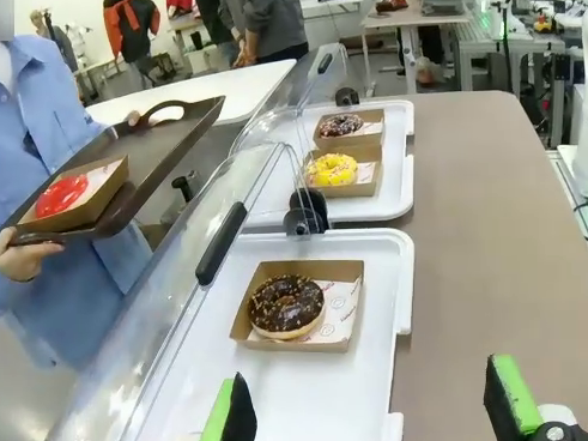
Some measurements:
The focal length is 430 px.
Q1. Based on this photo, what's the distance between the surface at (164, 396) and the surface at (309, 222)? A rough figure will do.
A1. It's about 0.30 meters.

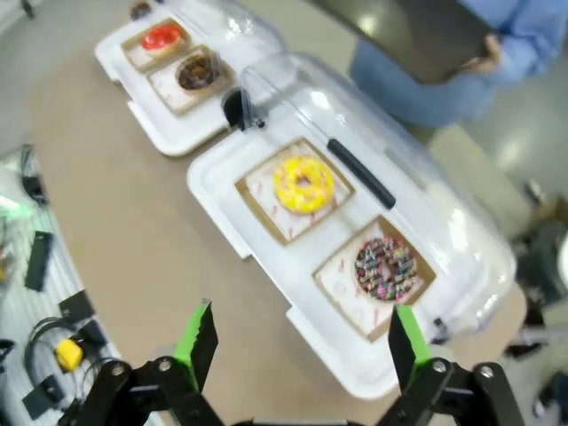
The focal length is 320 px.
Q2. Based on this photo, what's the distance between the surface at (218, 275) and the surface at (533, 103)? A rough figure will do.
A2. It's about 2.48 meters.

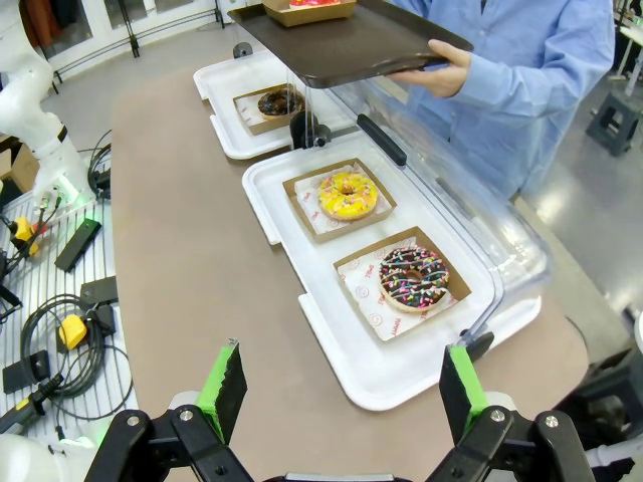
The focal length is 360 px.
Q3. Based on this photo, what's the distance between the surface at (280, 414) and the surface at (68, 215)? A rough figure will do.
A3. It's about 0.82 meters.

